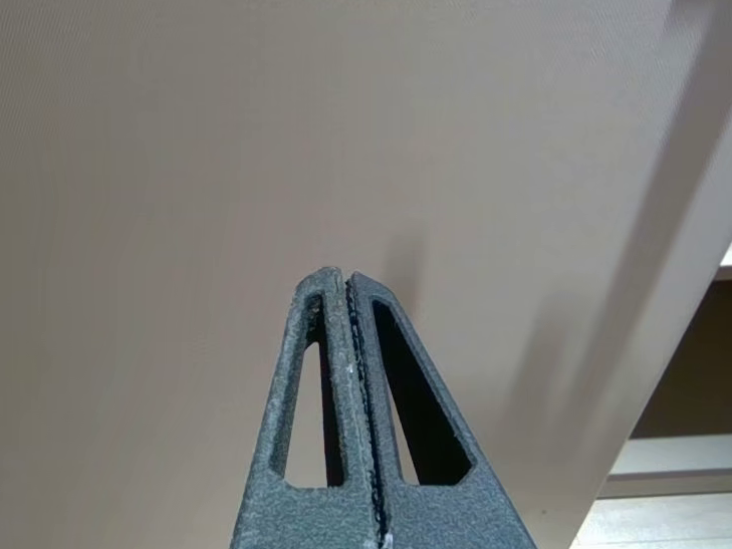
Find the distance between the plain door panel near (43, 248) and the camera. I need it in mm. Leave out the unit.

393

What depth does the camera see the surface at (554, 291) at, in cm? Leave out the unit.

47.6

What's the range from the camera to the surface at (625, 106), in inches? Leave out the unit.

15.2

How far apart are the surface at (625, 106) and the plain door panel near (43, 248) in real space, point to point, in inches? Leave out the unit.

13.9

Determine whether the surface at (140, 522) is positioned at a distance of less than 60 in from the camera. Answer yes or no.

yes

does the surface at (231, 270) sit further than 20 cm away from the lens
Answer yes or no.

yes

